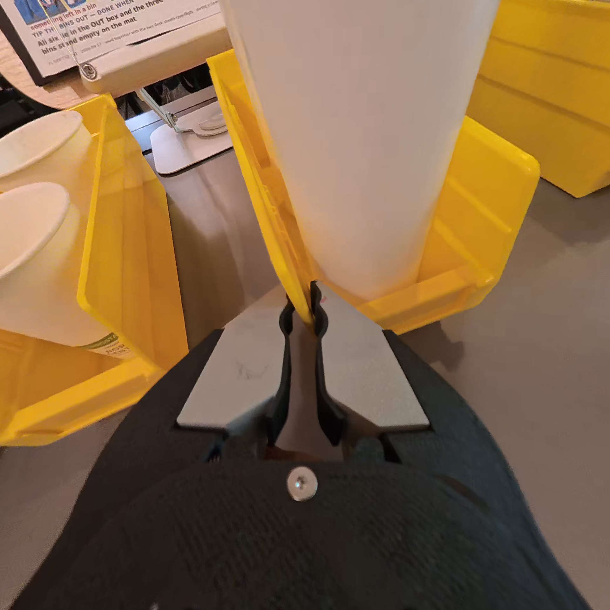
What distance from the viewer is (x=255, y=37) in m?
0.06

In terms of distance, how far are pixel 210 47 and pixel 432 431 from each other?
0.36 metres

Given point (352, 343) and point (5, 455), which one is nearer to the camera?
point (352, 343)

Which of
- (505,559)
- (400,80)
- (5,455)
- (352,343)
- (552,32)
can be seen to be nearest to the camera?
(505,559)

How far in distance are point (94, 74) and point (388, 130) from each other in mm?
317

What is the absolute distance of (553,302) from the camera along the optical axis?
0.17 m

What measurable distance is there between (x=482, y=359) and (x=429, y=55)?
0.518 feet

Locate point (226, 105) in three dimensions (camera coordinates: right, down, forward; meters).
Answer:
(-0.060, -0.154, 0.198)

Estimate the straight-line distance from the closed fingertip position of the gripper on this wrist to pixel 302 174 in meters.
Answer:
0.07

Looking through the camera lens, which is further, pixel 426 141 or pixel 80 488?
pixel 80 488

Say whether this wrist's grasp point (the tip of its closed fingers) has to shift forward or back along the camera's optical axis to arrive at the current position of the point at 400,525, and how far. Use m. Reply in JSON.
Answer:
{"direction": "back", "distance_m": 0.108}

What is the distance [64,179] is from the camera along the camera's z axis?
7.69 inches

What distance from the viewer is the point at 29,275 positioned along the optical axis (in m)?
0.12

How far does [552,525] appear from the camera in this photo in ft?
0.39

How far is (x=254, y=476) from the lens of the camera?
0.166 feet

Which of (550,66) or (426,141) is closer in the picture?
(426,141)

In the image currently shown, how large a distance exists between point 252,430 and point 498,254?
13.1cm

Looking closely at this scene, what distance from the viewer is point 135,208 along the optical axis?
8.20 inches

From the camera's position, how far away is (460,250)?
140 millimetres

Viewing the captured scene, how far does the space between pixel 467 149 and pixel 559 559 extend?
18.8cm

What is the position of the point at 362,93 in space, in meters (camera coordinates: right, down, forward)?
(0.015, -0.054, 0.066)

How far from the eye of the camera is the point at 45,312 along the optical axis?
139mm

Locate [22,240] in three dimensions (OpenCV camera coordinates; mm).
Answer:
(-173, -39, 156)

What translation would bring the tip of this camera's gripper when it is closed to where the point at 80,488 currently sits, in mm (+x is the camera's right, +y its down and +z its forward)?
(-148, 136, 17)

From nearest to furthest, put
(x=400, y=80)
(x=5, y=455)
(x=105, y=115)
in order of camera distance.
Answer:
1. (x=400, y=80)
2. (x=5, y=455)
3. (x=105, y=115)

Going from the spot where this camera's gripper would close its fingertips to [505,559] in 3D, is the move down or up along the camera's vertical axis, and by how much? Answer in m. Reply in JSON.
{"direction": "down", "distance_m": 0.055}

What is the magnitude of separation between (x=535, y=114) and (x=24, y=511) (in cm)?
46.4
